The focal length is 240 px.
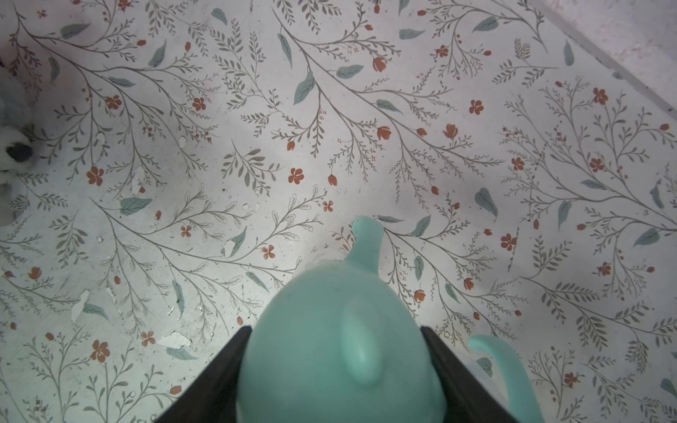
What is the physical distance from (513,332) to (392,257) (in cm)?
14.4

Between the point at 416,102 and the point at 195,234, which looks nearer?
the point at 195,234

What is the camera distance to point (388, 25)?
273 millimetres

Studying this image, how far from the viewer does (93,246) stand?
9.48 inches

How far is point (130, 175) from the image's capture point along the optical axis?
24.8 cm

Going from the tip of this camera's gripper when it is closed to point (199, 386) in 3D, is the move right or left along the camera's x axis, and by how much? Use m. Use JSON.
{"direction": "left", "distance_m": 0.038}

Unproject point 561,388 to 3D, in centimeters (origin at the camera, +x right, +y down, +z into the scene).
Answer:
(23.1, 17.4, 24.2)

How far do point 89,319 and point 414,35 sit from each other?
44.5 cm

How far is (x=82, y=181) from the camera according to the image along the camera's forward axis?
246 millimetres

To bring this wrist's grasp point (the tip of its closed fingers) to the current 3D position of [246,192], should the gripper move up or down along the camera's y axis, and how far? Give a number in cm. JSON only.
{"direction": "up", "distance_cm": 6.6}

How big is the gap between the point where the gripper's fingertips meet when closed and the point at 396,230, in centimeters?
17.2

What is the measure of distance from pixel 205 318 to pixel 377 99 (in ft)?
0.928

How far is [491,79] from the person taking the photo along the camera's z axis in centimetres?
27.1

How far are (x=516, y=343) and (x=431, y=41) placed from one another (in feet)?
1.052

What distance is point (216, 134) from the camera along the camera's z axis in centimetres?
25.6

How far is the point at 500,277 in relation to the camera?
25.0cm

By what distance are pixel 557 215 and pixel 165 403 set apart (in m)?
0.444

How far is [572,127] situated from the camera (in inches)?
10.59

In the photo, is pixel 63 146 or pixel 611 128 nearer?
pixel 63 146

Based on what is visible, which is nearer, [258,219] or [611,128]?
[258,219]

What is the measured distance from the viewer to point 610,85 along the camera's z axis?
0.275 metres

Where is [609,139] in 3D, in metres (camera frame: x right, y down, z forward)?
(0.312, -0.072, 0.269)

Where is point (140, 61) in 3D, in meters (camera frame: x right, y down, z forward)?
(-0.215, -0.150, 0.260)

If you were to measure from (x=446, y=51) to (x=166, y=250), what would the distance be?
36.9cm

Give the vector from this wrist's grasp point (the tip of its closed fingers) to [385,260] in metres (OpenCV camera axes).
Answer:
(0.051, 0.001, 0.153)
